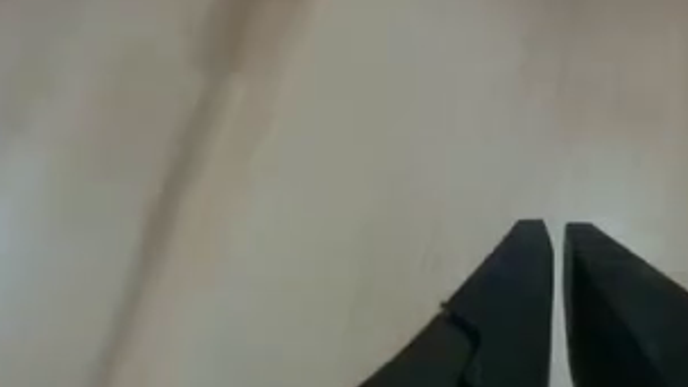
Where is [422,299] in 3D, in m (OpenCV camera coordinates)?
(0.017, 0.022, 0.158)

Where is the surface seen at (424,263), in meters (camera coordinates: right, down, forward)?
(0.018, 0.015, 0.160)

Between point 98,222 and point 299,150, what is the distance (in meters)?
0.046

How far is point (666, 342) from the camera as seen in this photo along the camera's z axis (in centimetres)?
6.5

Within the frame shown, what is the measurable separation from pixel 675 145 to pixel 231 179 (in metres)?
0.100

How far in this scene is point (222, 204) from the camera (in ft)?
0.558

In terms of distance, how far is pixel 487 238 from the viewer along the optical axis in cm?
15.9

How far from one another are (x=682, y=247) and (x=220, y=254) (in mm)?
100

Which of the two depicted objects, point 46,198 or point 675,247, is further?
point 46,198

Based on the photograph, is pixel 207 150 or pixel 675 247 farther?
pixel 207 150

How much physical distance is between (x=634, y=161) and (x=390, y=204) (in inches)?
2.20

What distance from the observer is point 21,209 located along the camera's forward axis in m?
0.177

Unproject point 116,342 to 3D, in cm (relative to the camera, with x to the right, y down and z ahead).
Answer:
(-4.6, 3.0, 16.7)

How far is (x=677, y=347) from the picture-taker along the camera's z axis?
0.064 m

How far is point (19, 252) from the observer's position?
0.574 ft

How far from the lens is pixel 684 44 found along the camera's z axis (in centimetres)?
16.1

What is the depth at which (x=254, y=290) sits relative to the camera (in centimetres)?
16.4

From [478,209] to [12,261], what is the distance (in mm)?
101

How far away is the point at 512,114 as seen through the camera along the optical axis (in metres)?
0.164

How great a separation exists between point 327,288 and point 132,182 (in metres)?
0.050
